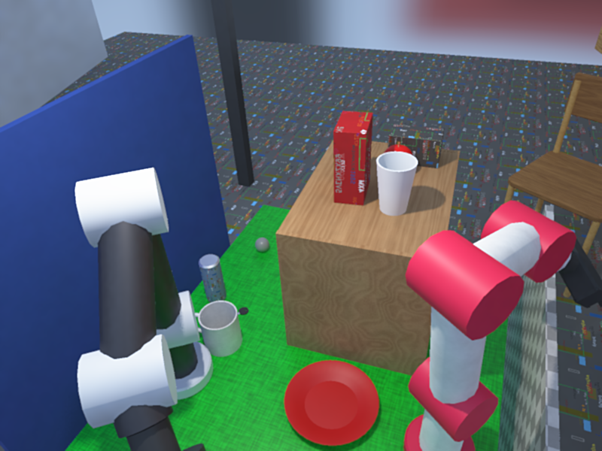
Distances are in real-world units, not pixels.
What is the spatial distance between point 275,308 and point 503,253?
708mm

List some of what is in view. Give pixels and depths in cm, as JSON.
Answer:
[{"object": "plate", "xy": [331, 402], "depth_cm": 100.3}, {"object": "ball", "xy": [262, 244], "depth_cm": 139.1}, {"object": "cup", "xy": [395, 181], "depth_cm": 89.9}, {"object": "mug", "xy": [221, 337], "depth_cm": 107.6}]

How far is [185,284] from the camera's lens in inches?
62.30

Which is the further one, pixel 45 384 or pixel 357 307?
pixel 45 384

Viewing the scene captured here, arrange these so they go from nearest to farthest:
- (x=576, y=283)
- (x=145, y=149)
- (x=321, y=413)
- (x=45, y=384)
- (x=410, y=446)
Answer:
(x=576, y=283)
(x=410, y=446)
(x=321, y=413)
(x=45, y=384)
(x=145, y=149)

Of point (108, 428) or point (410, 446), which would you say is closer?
point (410, 446)

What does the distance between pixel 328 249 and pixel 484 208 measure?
2.118 meters

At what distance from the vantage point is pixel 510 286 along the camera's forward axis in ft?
1.849

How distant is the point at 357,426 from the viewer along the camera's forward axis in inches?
37.37

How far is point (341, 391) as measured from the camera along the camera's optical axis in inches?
40.24

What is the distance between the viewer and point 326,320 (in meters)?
1.035

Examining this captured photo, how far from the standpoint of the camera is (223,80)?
266.9 centimetres

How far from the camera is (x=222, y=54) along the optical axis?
8.448 feet

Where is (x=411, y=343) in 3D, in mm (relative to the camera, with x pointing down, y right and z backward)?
(250, 232, -990)

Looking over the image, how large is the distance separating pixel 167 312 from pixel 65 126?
0.467 meters

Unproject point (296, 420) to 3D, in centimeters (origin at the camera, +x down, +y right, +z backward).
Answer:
(39.9, -0.8, -96.2)

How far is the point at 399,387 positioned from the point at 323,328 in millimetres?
206

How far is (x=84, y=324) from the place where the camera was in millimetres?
1178
